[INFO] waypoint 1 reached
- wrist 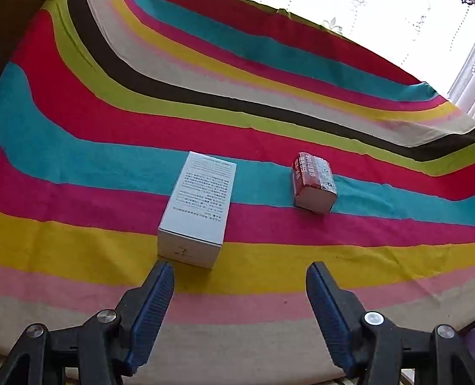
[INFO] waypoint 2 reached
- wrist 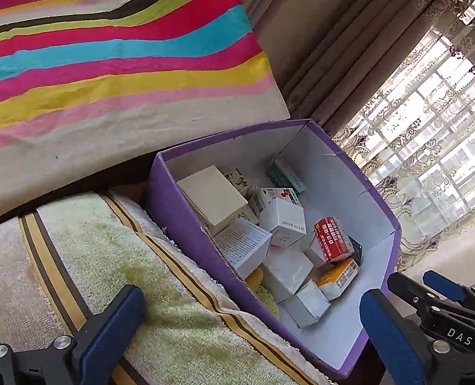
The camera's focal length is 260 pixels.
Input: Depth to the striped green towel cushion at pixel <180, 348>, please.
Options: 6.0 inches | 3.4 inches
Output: 3.4 inches
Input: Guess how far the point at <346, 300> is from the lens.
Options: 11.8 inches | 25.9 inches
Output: 11.8 inches
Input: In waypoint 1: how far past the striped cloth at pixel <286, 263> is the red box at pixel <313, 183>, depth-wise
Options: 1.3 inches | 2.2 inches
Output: 1.3 inches
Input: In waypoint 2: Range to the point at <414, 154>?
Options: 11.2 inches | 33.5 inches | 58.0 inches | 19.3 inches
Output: 33.5 inches
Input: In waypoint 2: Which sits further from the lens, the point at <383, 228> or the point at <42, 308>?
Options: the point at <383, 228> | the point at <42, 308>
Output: the point at <383, 228>
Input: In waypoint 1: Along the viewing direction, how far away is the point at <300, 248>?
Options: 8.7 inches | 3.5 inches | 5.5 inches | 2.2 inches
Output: 8.7 inches
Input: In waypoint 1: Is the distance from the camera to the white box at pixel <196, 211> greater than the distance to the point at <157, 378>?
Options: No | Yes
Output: Yes
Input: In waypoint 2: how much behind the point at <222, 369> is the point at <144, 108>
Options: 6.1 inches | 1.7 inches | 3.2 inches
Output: 6.1 inches
